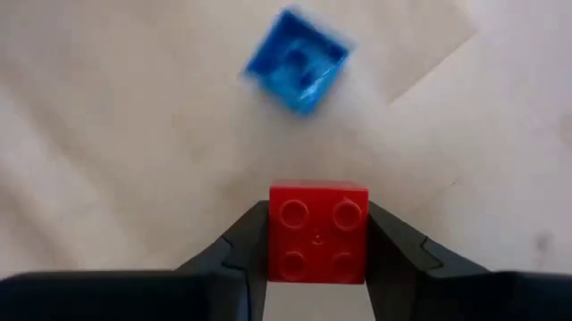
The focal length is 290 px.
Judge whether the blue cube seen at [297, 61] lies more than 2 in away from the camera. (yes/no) Yes.
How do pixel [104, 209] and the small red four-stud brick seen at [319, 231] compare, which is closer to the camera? The small red four-stud brick seen at [319, 231].
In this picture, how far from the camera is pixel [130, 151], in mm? Around 151 mm.
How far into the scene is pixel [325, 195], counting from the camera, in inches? Around 3.4 in.
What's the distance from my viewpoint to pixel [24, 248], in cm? Around 16.7 cm.
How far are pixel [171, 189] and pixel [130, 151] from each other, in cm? Around 3.0 cm.
